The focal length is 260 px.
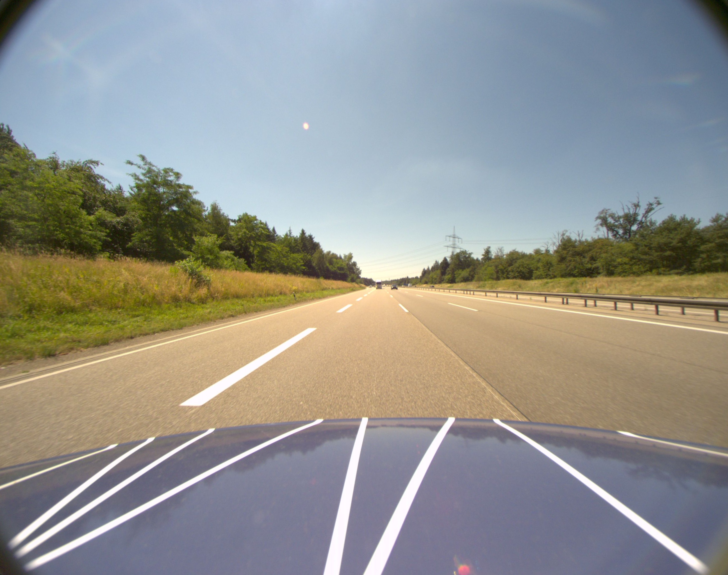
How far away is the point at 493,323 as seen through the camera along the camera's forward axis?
10.1 meters

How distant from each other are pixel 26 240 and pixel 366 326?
2923cm

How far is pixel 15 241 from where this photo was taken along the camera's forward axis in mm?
17978

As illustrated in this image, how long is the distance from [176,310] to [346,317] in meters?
7.97

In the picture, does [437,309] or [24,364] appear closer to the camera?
[24,364]

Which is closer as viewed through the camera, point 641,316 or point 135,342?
point 135,342

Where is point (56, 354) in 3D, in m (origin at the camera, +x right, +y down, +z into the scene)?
(-7.23, 1.49, 5.98)

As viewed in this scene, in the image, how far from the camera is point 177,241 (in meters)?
26.1

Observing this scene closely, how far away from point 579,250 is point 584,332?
74.2 meters

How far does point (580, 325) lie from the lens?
9350mm

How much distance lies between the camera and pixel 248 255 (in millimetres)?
51908

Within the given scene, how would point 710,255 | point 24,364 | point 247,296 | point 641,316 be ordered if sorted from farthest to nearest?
point 710,255 → point 247,296 → point 641,316 → point 24,364

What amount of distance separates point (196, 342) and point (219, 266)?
28532 millimetres

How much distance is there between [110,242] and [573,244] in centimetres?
9142

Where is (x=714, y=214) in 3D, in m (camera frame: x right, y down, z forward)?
(59.75, -12.95, 43.79)

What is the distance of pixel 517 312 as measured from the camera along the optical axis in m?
13.5

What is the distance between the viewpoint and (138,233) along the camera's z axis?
2441cm

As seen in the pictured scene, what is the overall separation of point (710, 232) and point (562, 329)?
212ft

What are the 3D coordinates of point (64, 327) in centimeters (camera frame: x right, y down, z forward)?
(-894, 110, 758)

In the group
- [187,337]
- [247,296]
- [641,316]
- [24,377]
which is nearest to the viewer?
[24,377]

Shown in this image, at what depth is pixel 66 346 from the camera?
21.8 ft

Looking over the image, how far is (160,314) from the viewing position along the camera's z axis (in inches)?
429

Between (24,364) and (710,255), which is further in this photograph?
(710,255)
